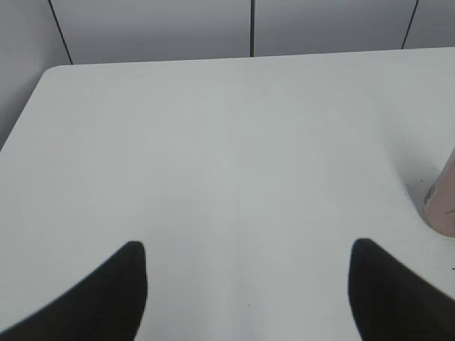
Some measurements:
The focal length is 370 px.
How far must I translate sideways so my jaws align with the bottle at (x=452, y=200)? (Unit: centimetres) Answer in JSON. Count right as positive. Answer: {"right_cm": 21.2}
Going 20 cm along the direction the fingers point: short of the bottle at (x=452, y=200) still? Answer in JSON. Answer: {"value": true}
